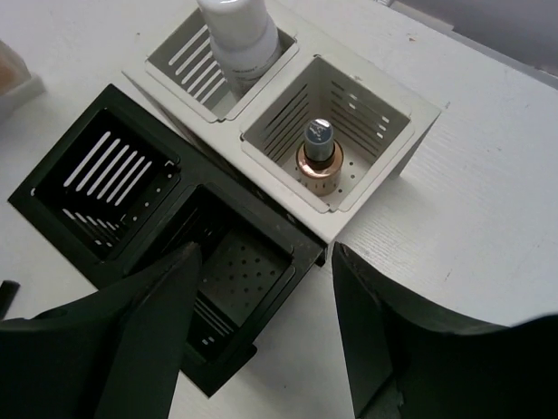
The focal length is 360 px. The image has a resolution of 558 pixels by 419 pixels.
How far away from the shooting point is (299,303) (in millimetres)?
325

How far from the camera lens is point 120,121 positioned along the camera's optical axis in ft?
0.79

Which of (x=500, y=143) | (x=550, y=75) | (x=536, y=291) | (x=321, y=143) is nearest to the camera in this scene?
(x=321, y=143)

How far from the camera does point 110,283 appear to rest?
215mm

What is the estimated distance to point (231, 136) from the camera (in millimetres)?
225

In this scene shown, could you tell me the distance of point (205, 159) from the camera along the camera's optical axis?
0.737 ft

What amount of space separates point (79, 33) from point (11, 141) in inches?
5.90

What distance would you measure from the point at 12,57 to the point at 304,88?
1.106 ft

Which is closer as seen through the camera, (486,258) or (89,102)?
(486,258)

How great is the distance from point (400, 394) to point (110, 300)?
6.9cm

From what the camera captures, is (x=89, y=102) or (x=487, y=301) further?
(x=89, y=102)

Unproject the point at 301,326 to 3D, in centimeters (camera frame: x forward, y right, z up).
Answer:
(32.0, 2.0, -10.6)

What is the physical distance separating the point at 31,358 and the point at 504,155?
14.89 inches

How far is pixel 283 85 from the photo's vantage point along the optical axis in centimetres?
22.7

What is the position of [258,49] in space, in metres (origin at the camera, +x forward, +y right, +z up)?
(0.213, -0.012, 0.096)

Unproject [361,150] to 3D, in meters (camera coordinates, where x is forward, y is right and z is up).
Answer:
(0.305, 0.071, 0.051)

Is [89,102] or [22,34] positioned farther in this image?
[22,34]

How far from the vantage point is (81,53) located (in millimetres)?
417

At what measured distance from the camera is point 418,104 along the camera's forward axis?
215 mm

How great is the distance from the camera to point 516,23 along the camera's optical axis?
0.34 meters

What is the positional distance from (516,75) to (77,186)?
0.41 meters

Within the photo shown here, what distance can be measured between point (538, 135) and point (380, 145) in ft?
0.57

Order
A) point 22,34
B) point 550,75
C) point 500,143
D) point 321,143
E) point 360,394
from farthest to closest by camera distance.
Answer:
point 22,34 > point 550,75 > point 500,143 > point 321,143 > point 360,394
